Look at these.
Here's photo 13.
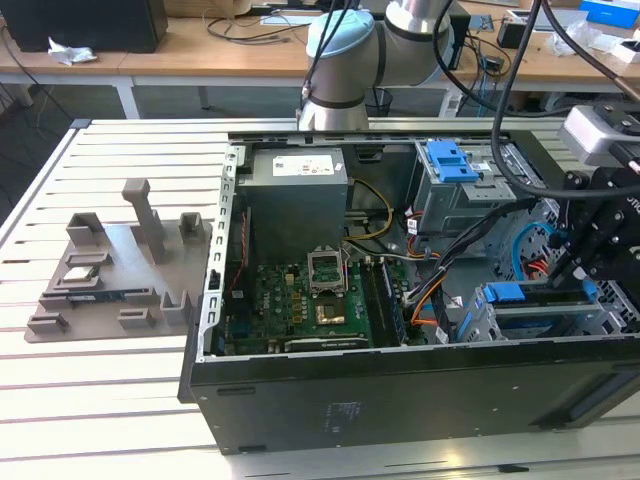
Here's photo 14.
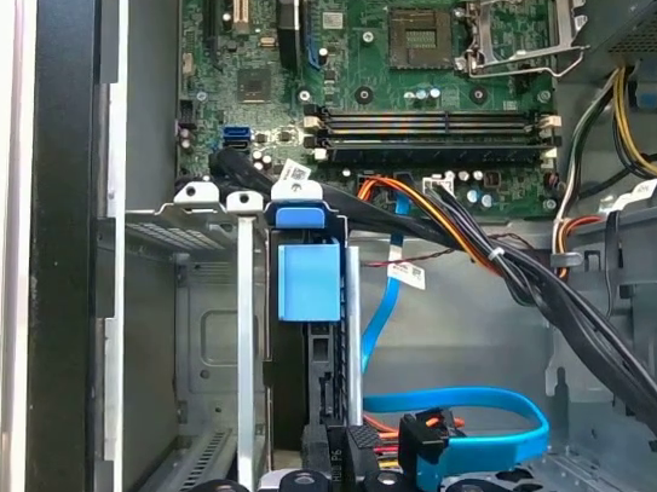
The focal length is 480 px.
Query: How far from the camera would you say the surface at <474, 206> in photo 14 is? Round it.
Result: 31 cm
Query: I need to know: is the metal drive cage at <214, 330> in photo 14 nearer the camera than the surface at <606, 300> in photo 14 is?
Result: No
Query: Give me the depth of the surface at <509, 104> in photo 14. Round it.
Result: 32 cm
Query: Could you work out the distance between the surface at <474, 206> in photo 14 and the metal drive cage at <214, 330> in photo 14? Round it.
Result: 19 cm
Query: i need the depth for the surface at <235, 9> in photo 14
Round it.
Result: 30 cm
